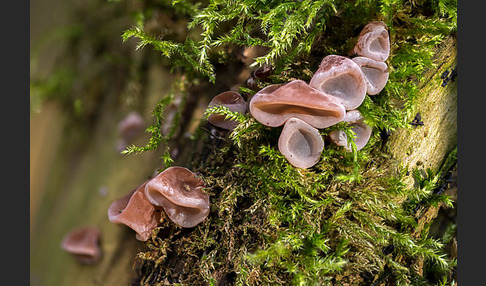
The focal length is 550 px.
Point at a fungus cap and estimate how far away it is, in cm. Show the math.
Location: (295, 105)
Endpoints: (250, 102), (345, 110)
Apparent size = sqrt((345 - 250)**2 + (110 - 102)**2) = 95 px
Physical size ~ 3.9 cm
Distance = focal length * physical size / apparent size = 550 * 3.9 / 95 = 22.6 cm
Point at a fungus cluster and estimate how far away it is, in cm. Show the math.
Location: (320, 99)
Endpoints: (222, 127), (388, 55)
Apparent size = sqrt((388 - 222)**2 + (127 - 55)**2) = 181 px
Physical size ~ 7.5 cm
Distance = focal length * physical size / apparent size = 550 * 7.5 / 181 = 22.8 cm
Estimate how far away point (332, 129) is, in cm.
23.2
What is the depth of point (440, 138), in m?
0.261
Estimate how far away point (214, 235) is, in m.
0.246
